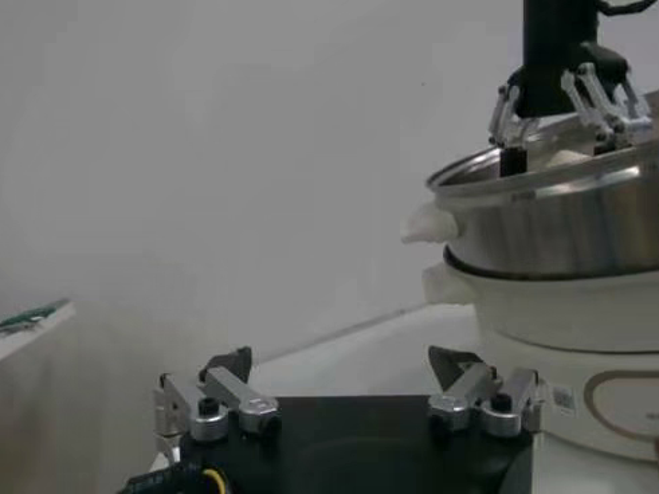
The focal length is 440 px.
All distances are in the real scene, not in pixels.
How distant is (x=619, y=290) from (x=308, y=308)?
0.506m

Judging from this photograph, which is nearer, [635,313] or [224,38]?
[635,313]

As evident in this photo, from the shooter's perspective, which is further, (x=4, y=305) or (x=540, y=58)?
(x=4, y=305)

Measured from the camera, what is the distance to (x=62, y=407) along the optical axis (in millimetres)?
757

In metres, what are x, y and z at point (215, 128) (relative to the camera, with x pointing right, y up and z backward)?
(-0.173, 0.179, -0.667)

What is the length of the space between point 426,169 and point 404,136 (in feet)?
0.198

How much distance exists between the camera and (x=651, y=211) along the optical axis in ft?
0.824

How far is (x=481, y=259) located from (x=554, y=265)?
59 mm

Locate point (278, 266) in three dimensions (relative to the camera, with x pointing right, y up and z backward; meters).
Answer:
(-0.083, -0.032, -0.710)

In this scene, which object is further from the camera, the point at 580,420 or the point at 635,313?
the point at 580,420

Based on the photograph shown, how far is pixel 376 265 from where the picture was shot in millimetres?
711

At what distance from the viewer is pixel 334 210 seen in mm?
692

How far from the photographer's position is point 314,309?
0.725 m

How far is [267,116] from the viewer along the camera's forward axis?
0.664 meters

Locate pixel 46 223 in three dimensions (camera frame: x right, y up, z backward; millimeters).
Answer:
(-455, 37, -692)

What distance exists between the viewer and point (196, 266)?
2.326 ft

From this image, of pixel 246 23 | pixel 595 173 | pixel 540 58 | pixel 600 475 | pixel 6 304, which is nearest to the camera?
pixel 595 173

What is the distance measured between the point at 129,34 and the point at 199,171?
0.219m

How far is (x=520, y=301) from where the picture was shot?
0.317 m

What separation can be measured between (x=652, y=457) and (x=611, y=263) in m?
0.135

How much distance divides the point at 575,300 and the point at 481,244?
2.86 inches

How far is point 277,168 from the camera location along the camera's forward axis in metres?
0.679

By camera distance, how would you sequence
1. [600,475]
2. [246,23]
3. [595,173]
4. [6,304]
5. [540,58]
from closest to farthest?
1. [595,173]
2. [600,475]
3. [540,58]
4. [246,23]
5. [6,304]
